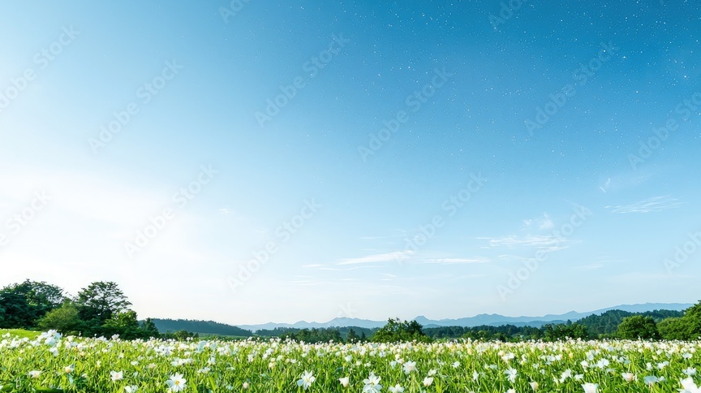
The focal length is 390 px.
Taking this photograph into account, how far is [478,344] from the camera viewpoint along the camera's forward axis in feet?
31.2

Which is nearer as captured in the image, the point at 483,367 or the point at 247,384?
the point at 247,384

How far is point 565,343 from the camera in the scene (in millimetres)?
9983

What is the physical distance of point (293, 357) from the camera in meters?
6.77

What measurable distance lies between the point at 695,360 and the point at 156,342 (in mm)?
10556

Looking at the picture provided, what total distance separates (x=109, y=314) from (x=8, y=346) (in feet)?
193

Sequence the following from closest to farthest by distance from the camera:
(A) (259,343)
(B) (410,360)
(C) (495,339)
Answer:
1. (B) (410,360)
2. (A) (259,343)
3. (C) (495,339)

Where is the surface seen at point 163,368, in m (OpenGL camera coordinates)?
(-2.50, -2.31, -5.16)

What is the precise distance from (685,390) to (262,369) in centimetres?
485

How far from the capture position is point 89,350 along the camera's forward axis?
6879 millimetres

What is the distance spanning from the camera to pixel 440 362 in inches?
249

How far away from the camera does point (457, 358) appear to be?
7269 mm

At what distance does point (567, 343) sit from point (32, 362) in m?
11.6

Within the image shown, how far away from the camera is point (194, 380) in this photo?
4.10m

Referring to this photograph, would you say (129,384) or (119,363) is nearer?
(129,384)

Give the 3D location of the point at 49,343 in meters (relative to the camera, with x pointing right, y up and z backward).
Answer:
(-4.98, -2.43, -6.37)

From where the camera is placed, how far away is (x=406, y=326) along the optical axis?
2627 cm

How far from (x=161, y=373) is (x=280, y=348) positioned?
3.74 meters

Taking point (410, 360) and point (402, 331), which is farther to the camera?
point (402, 331)

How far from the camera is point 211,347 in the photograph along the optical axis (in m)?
7.76

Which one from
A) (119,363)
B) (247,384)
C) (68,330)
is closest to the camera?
(247,384)

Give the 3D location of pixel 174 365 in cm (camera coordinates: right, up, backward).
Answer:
(-239, -231, -525)

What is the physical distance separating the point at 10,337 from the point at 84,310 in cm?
5793
